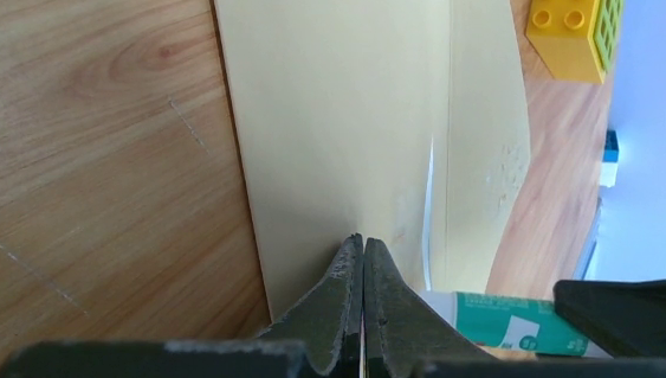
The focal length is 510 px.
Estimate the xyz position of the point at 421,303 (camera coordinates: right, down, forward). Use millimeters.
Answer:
(17, 22, 95)

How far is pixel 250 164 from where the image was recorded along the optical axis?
0.113m

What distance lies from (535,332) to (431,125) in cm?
8.3

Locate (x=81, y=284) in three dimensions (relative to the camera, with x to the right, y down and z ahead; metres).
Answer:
(-0.041, 0.016, 0.087)

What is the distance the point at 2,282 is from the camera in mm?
77

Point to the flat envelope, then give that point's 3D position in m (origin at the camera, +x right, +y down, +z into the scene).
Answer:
(329, 78), at (-0.001, -0.028, 0.130)

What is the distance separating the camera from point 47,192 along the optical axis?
3.13 inches

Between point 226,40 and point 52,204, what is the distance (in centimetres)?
4.3

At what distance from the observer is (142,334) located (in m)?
0.099

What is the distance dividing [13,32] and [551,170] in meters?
0.393

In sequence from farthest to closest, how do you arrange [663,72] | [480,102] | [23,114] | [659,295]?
1. [663,72]
2. [480,102]
3. [659,295]
4. [23,114]

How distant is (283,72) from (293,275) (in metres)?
0.051

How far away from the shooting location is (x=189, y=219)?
0.103m

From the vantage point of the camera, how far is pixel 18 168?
2.97 inches

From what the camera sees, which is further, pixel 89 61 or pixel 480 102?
pixel 480 102

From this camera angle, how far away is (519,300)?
0.609ft

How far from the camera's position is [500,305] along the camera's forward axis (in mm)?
183

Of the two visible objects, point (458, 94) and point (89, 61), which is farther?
point (458, 94)
